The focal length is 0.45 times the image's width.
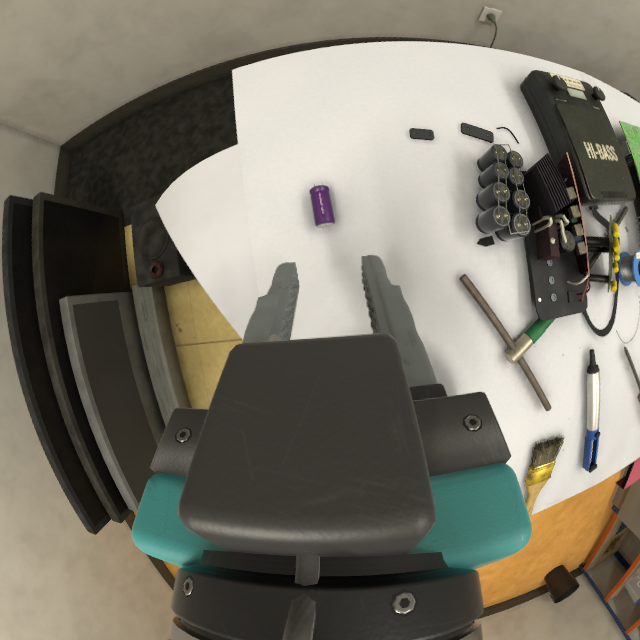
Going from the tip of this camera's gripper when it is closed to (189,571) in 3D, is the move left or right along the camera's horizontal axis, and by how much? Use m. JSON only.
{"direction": "left", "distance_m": 0.027}

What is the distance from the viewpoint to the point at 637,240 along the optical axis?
21.0 cm

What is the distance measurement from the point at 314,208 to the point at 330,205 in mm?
14

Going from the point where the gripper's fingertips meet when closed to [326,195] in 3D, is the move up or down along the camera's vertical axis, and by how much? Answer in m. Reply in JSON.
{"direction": "up", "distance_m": 0.078}

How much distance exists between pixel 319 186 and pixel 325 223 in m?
0.033

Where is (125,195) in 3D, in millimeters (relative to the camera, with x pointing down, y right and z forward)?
(-570, -890, 1026)

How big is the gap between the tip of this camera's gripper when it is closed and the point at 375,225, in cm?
10.8

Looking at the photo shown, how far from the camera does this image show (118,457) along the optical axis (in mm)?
743

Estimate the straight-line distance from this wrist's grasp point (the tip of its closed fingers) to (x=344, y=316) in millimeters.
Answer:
97

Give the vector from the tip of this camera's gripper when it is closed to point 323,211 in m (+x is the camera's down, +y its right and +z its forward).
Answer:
(-0.063, -0.003, 0.065)

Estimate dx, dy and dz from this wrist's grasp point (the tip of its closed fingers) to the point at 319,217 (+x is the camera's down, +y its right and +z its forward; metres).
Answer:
(-0.058, -0.006, 0.067)

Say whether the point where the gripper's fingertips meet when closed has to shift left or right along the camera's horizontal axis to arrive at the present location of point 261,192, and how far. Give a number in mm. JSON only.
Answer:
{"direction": "left", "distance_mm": 61}

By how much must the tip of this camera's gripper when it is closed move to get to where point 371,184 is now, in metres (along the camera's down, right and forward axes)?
(-0.096, 0.042, 0.076)

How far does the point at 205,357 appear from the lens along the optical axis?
1076 mm

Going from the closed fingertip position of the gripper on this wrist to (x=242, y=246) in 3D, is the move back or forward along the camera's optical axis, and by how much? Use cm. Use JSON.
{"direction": "forward", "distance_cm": 9.2}

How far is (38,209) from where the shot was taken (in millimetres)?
571

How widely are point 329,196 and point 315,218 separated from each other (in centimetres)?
2.3

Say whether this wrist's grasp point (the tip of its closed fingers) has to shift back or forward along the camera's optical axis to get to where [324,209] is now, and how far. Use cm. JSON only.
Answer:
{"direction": "forward", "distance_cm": 6.5}

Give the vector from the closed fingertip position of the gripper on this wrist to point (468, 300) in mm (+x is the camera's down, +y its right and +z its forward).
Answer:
(10, 134, 81)

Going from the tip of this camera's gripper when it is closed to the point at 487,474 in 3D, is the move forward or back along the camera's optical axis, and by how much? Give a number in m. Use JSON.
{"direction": "back", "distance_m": 0.122}
